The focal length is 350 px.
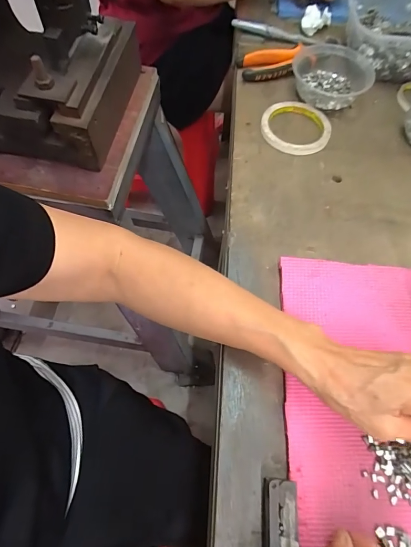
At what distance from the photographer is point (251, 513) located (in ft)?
0.944

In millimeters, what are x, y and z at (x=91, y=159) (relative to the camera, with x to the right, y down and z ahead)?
(-154, -153, 466)

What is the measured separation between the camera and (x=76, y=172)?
1.617 feet

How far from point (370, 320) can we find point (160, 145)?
0.558 metres

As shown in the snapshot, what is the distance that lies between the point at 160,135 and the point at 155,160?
0.296 ft

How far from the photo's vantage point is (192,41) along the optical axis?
84.6 centimetres

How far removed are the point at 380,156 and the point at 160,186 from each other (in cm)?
52.5

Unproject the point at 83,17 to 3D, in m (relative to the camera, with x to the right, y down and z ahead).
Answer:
(-0.150, -0.314, 0.424)

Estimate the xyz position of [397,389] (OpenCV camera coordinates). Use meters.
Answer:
(0.138, 0.084, 0.249)

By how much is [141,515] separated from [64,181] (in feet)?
1.574

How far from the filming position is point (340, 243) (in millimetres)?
412

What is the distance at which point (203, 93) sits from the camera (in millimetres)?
829

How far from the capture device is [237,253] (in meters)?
0.400

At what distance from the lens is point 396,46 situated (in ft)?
1.659

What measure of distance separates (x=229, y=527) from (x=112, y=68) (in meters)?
0.549

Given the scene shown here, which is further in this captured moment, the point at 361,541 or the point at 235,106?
the point at 235,106

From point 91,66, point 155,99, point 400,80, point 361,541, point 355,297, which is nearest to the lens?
point 361,541

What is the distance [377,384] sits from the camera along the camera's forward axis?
0.837 feet

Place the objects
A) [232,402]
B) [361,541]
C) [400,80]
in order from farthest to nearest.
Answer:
[400,80] > [232,402] > [361,541]

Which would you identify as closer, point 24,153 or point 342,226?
point 342,226

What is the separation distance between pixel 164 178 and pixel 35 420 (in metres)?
0.629

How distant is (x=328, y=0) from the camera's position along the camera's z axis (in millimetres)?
611
